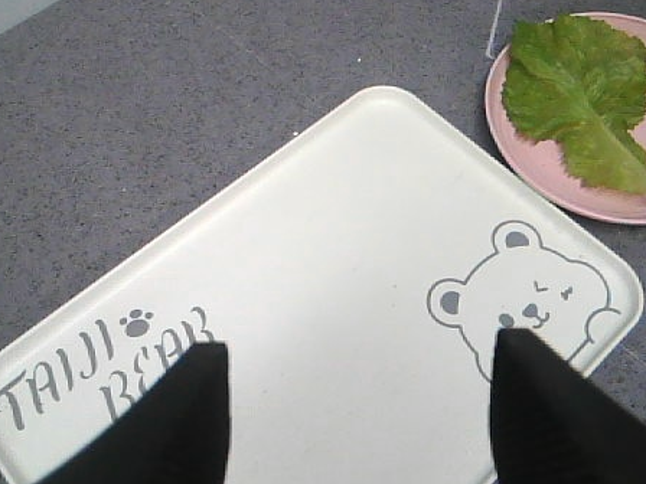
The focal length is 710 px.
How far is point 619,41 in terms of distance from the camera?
0.56m

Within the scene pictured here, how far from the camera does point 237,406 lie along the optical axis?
456 millimetres

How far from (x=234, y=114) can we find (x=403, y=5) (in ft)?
0.62

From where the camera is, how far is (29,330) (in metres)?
0.47

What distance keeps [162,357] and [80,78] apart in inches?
10.19

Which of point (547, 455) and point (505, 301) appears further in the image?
point (505, 301)

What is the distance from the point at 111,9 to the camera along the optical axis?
629mm

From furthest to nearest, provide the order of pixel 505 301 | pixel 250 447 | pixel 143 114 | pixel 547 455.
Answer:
pixel 143 114 > pixel 505 301 > pixel 250 447 > pixel 547 455

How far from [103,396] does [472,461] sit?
23.1cm

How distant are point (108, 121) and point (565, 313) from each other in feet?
1.22

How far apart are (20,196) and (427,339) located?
31.2 cm

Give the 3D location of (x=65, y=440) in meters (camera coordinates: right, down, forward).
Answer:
(-0.155, 0.119, 0.449)

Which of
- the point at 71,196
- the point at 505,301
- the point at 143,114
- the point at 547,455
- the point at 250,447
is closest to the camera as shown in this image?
the point at 547,455

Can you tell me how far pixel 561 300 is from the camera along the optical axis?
485 mm

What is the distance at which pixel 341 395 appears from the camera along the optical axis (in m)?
0.46

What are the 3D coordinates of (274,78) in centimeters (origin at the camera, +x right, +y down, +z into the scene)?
(-4.0, -13.6, 58.6)

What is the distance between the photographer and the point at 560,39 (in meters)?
0.56

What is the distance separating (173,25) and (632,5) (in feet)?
1.34

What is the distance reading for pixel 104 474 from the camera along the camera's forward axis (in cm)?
7.9

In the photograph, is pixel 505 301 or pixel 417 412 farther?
pixel 505 301

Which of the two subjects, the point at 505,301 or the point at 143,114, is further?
the point at 143,114

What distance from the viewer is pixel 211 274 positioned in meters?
0.50

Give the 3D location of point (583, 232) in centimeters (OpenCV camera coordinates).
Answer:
(18.3, -0.7, 49.8)
